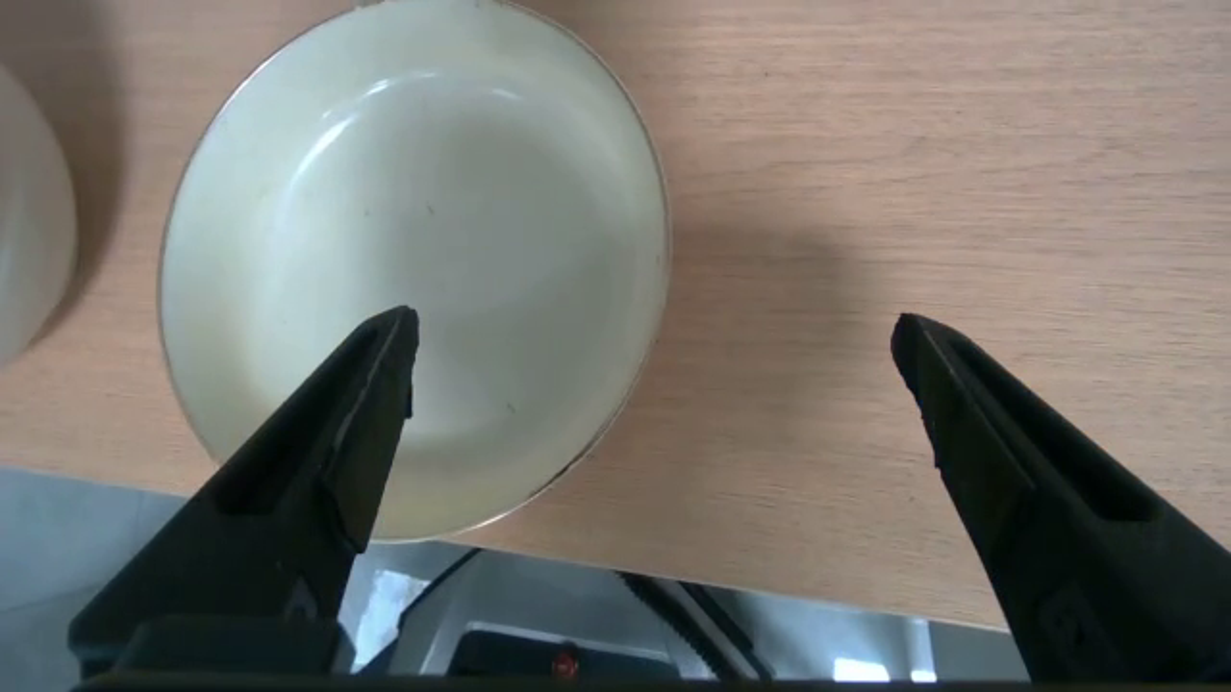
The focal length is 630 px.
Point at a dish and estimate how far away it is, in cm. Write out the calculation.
Position in the image: (416, 289)
Edge pixels: (197, 149), (639, 367)
Size in pixels = √((639 − 197)² + (367 − 149)²) = 493 px
True size ≈ 14.0 cm
Distance = focal length × true size ÷ size in pixels = 630 × 14.0 ÷ 493 = 17.9 cm
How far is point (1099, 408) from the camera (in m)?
0.143
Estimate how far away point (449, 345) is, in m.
0.176
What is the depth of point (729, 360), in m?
0.161
